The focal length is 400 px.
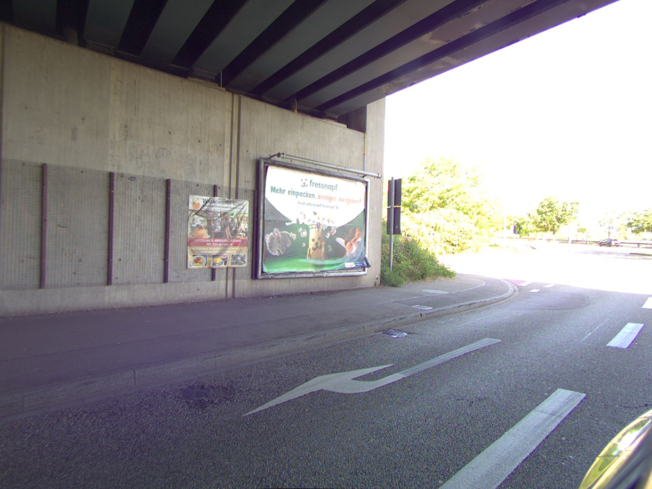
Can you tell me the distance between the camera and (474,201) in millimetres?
55286

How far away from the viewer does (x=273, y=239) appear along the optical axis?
9626 mm

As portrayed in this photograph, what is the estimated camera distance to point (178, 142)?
803 centimetres

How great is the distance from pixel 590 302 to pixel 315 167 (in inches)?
331

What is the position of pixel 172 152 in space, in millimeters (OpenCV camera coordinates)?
(-3088, -1784, 7949)

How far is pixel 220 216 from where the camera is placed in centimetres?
866

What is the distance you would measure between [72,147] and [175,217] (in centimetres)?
216

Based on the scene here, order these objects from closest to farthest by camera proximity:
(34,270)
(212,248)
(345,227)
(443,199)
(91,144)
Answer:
1. (34,270)
2. (91,144)
3. (212,248)
4. (345,227)
5. (443,199)

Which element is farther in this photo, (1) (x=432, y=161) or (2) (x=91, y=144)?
(1) (x=432, y=161)

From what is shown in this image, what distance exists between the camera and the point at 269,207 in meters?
9.49

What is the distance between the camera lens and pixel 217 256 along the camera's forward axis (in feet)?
28.3

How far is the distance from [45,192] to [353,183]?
7.49 meters

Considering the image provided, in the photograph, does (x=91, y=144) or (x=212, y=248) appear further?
(x=212, y=248)

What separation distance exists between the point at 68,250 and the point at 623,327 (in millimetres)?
10235

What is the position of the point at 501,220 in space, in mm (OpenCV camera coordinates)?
(24522, -3282, 58695)

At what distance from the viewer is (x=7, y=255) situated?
20.0 ft

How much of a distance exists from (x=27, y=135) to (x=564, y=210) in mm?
56897

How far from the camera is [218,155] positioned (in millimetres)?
8665

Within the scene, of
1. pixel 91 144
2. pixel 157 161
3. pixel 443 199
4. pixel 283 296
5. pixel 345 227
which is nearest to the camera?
pixel 91 144

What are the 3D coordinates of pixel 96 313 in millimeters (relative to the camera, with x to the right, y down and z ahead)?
(-3898, 1127, 6631)

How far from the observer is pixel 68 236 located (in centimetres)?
670

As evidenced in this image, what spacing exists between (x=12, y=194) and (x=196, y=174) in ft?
10.5

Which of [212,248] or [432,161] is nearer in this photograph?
[212,248]
